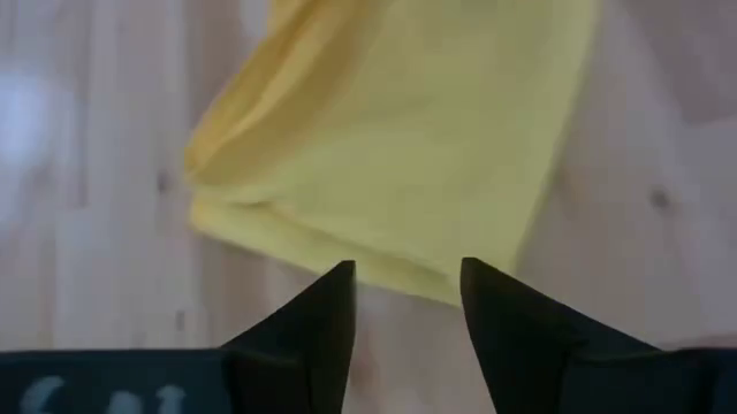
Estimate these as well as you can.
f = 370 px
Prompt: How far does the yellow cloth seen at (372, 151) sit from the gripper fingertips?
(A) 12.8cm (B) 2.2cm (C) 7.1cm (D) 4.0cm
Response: C

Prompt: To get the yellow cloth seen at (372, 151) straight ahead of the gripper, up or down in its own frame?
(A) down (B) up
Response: B

